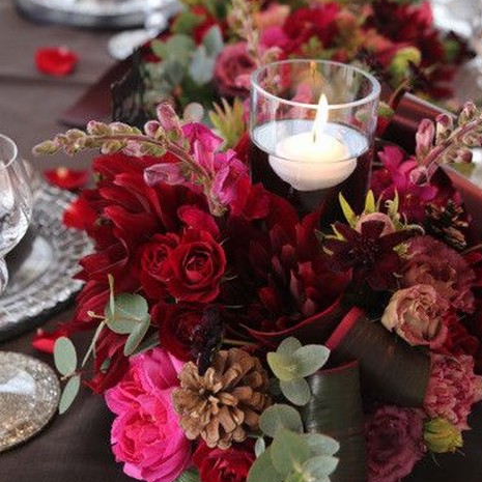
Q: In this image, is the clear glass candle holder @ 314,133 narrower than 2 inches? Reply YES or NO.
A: NO
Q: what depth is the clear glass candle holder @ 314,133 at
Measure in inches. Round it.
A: about 48 inches
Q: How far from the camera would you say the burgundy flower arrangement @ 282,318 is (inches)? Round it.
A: about 46 inches
